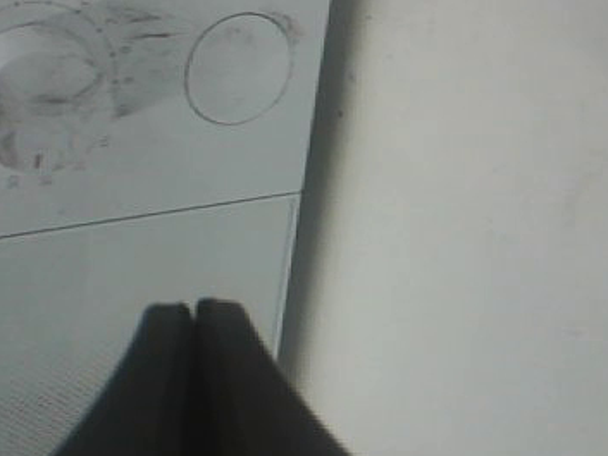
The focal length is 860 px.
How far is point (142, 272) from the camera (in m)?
0.278
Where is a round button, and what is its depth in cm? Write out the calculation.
Location: (241, 62)
Endpoints: (239, 16), (239, 123)
Span in pixels = 123 - 16 = 107 px
Physical span: about 3.4 cm
Distance = focal length * physical span / span in pixels = 860 * 3.4 / 107 = 27.3 cm
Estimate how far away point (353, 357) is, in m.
0.301
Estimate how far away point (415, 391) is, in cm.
27.0
